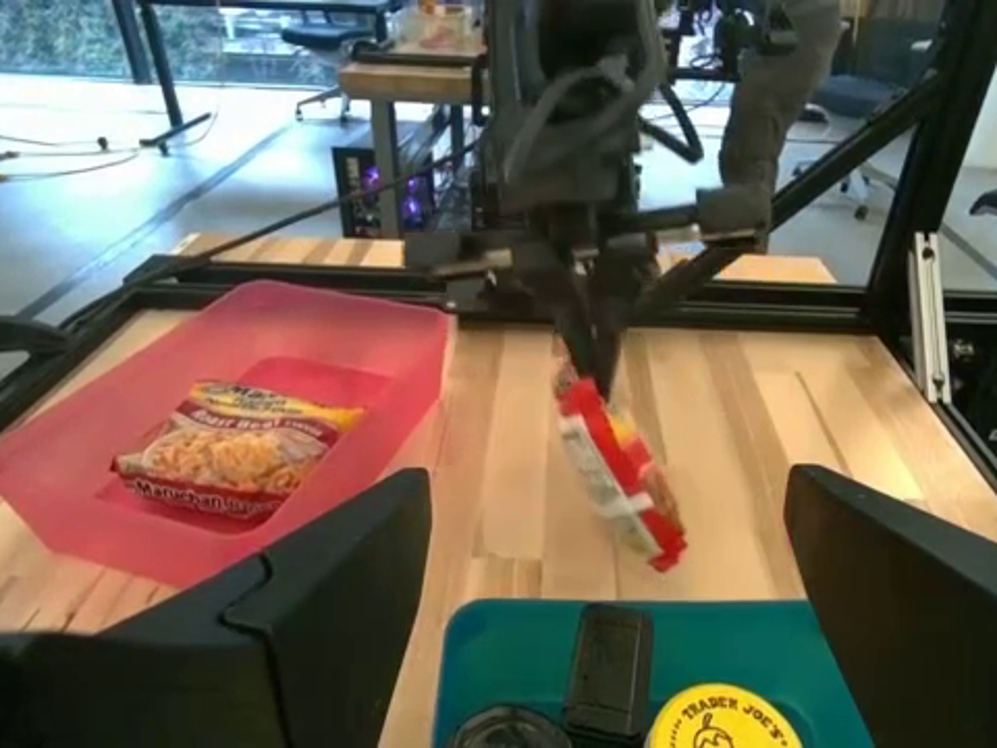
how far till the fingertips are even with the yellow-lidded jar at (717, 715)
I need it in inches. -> Approximately 2.7 inches
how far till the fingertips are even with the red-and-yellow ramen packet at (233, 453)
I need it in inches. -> Approximately 10.3 inches
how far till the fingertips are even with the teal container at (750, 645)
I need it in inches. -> Approximately 6.2 inches
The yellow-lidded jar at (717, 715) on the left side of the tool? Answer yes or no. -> No
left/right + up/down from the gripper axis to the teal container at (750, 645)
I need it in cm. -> Right by 8.0 centimeters, then down by 16.9 centimeters
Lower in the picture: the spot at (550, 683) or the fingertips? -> The spot at (550, 683)
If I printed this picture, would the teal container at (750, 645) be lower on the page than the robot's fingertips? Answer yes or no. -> Yes
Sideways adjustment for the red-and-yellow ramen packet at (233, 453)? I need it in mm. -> Left by 205 millimeters
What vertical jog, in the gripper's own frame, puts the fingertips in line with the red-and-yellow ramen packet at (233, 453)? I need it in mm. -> Down by 122 millimeters
